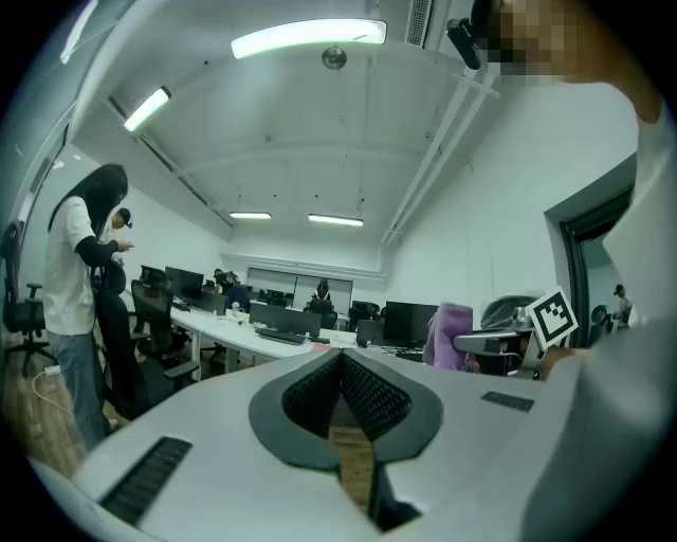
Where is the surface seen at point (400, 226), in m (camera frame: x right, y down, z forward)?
(1.267, -0.947, 3.186)

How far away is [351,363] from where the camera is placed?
0.093 meters

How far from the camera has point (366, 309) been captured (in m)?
3.667

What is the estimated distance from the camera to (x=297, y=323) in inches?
61.58

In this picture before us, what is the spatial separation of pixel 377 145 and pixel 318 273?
3.583 m

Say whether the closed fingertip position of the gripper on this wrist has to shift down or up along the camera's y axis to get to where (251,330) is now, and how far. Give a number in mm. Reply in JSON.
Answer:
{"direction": "down", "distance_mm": 523}

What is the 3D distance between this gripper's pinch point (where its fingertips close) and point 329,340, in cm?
150.7

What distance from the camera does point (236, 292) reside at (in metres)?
2.371

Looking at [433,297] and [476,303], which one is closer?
[476,303]

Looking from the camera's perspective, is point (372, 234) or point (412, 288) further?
point (372, 234)

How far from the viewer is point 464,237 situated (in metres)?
1.480

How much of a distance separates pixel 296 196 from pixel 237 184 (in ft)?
5.006

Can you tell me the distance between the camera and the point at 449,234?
5.944ft

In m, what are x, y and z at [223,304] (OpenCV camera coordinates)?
(-1.394, 0.402, 1.649)

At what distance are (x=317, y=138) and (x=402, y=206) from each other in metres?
1.801

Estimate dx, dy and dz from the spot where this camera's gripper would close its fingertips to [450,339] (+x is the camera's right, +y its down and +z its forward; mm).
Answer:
(177, 62, 116)

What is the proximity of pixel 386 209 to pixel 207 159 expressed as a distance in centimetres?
409.7

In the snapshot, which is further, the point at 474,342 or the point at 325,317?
the point at 325,317

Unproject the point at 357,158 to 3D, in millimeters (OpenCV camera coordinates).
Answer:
(288, -1935, 2407)

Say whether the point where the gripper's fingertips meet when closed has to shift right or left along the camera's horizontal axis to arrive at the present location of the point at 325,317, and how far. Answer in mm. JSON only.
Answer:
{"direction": "left", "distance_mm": 225}

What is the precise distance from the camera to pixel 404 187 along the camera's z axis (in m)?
2.842

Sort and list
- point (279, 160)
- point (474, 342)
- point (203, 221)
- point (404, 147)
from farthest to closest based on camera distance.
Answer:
point (203, 221) > point (279, 160) > point (404, 147) > point (474, 342)

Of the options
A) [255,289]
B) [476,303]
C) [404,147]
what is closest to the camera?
[476,303]

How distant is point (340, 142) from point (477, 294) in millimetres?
2758

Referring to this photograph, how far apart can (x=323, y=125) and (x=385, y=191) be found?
5.687 ft

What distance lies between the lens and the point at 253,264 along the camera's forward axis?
15.650 ft

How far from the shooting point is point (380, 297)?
4558mm
